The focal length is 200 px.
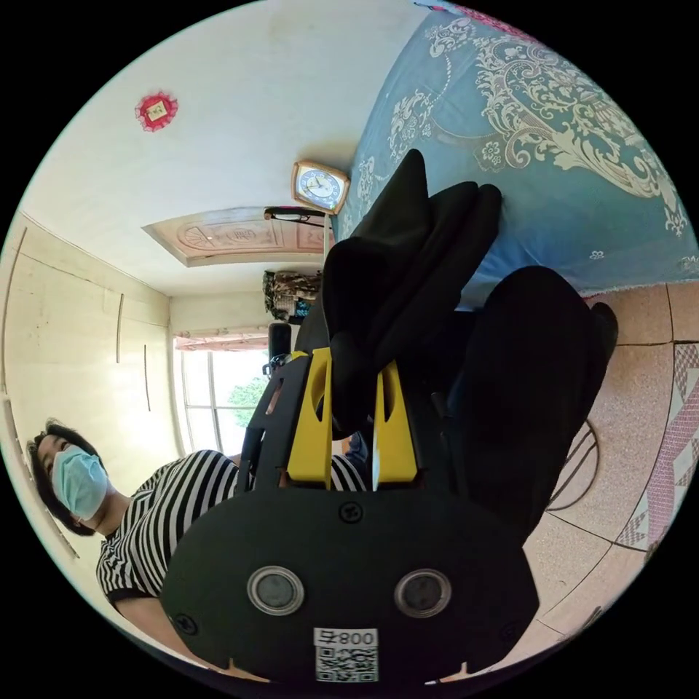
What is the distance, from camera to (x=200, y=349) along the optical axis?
2.56m

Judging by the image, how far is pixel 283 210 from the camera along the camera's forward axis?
45.84 inches

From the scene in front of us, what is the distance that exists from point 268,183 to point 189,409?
349.9cm

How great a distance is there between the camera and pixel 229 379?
2867 millimetres

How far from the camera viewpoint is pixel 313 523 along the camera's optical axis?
1.62 inches

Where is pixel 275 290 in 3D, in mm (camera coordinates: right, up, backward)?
(-863, 719, -2118)

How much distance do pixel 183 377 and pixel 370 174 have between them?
370.2cm

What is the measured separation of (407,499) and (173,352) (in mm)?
3755

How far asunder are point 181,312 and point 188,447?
7.408ft

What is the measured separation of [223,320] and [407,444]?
10.763 feet

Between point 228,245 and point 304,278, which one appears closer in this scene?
point 228,245

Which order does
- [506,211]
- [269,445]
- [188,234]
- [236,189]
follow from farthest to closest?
[188,234], [236,189], [506,211], [269,445]

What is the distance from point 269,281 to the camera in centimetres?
218.4

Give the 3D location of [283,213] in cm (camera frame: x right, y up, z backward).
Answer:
(-48.4, 98.2, -118.0)

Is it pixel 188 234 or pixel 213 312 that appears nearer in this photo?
pixel 188 234

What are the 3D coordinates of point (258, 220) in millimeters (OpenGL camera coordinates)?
(-735, 1047, -1293)

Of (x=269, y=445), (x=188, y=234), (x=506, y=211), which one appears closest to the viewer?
(x=269, y=445)

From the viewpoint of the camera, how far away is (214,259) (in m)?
1.76

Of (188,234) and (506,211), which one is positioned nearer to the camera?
(506,211)

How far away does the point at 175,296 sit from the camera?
7.946 ft

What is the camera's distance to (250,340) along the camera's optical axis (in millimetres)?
2697

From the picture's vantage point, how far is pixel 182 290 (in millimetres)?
2311

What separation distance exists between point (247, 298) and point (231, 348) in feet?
2.49
